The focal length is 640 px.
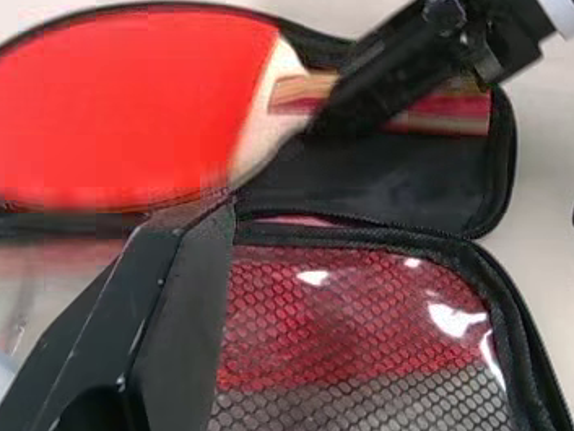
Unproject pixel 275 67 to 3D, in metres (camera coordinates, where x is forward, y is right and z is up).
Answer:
(0.297, -0.005, 0.069)

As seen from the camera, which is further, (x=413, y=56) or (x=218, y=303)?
(x=413, y=56)

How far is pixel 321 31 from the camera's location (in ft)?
1.09

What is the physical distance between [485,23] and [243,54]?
0.418ft

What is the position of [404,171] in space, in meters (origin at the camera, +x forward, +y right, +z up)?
(0.267, 0.049, 0.019)

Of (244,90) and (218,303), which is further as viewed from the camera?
(244,90)

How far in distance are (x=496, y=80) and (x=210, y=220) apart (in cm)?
18.0

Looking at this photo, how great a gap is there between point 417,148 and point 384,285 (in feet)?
0.28

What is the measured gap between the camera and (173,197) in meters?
0.25

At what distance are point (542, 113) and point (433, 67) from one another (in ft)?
0.27

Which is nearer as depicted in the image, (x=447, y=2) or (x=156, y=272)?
(x=156, y=272)

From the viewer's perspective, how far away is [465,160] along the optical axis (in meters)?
0.27

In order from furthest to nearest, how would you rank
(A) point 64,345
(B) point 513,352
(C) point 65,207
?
1. (C) point 65,207
2. (B) point 513,352
3. (A) point 64,345

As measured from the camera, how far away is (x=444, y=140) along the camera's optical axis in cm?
27.5

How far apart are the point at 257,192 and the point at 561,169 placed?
12.9 cm

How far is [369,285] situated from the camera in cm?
20.8

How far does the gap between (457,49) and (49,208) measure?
0.547 ft

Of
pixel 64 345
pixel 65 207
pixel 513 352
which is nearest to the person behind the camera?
pixel 64 345

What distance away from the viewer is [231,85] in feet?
0.96

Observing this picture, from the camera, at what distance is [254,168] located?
0.27 m

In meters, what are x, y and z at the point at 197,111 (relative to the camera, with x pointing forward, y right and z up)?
(0.284, -0.039, 0.046)

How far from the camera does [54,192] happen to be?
0.841 feet

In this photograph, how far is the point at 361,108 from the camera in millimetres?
258
